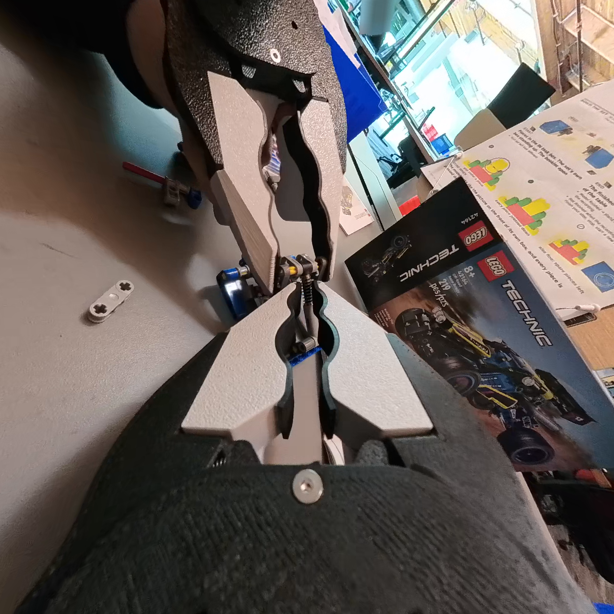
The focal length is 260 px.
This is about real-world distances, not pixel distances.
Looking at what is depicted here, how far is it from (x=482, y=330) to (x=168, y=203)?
27.2 centimetres

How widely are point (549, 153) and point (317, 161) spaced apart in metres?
0.403

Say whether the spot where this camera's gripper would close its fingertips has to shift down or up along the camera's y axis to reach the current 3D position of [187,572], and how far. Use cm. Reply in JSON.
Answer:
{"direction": "down", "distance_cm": 5.5}

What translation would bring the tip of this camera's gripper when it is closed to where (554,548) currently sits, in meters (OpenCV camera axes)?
(0.348, 0.354, 0.210)

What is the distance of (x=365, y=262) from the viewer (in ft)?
0.961

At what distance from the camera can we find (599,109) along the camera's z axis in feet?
1.153

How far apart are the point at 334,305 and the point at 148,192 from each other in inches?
5.95

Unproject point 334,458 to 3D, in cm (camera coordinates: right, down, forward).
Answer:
(1.8, 9.7, 16.6)

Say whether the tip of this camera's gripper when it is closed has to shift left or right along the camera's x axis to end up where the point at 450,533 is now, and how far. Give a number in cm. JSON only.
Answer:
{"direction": "right", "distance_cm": 2.4}

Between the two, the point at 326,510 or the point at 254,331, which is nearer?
the point at 326,510

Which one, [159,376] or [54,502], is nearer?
[54,502]

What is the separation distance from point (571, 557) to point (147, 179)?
354.2cm

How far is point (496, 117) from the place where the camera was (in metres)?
1.554

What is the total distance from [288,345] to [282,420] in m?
0.040

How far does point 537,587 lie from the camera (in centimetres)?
3.9

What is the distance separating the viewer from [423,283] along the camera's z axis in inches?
9.98

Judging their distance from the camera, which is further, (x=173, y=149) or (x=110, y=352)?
(x=173, y=149)

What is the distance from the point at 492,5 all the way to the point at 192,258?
286.72 inches

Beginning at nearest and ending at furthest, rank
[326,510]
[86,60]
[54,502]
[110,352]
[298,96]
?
1. [326,510]
2. [54,502]
3. [110,352]
4. [298,96]
5. [86,60]

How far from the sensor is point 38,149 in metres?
0.135

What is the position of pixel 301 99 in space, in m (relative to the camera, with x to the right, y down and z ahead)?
(-0.003, -0.118, 0.146)

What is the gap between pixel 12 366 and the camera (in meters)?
0.096

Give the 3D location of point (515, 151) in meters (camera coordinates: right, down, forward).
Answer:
(0.298, -0.222, 0.368)

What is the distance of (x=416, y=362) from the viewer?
0.083 metres

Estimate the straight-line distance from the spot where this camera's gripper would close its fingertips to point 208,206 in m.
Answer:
0.112

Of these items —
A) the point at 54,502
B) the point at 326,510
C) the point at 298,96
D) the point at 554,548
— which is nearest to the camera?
the point at 326,510

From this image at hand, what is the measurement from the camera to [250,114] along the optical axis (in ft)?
0.404
